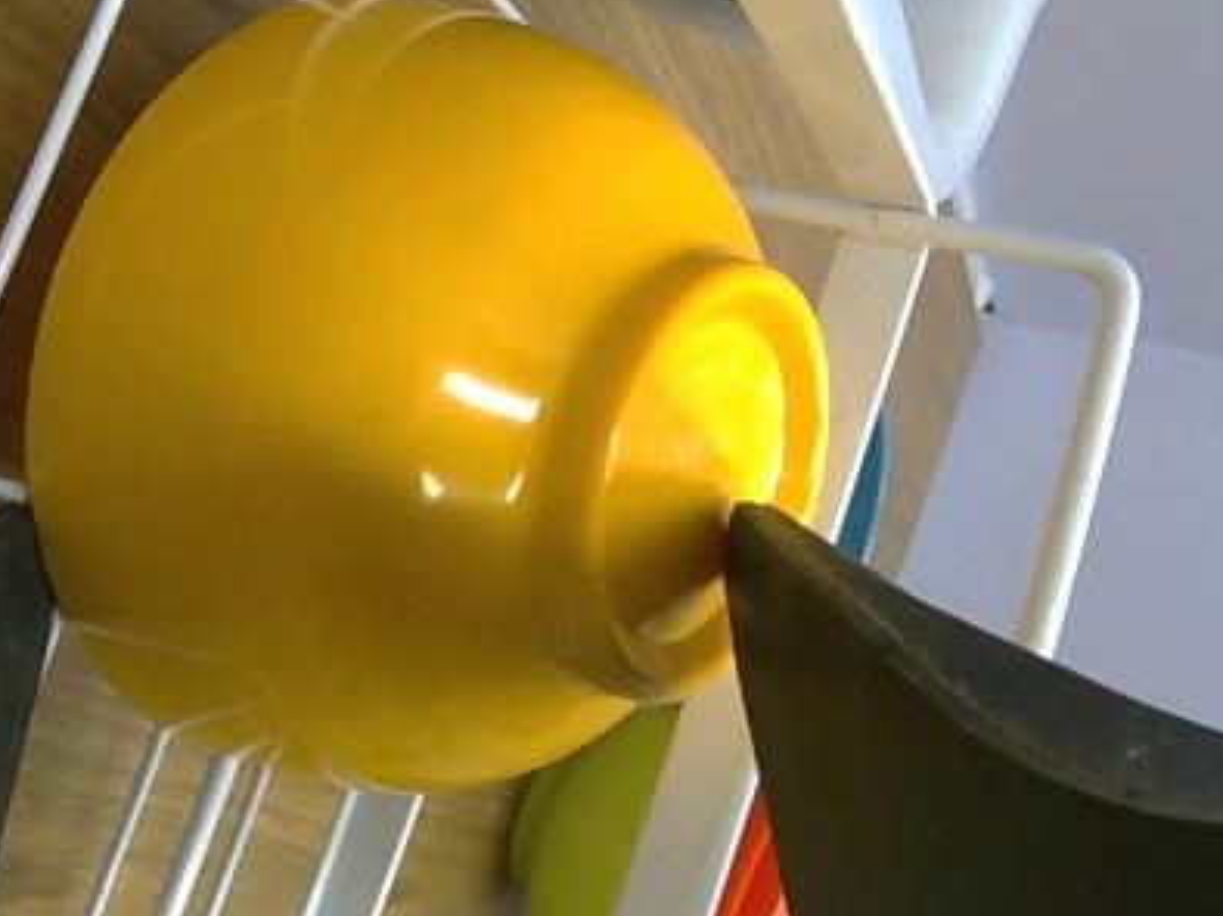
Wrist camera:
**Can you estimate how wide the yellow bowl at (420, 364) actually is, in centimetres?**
Probably around 8.3 centimetres.

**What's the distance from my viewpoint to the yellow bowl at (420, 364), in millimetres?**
Its depth is about 123 millimetres.

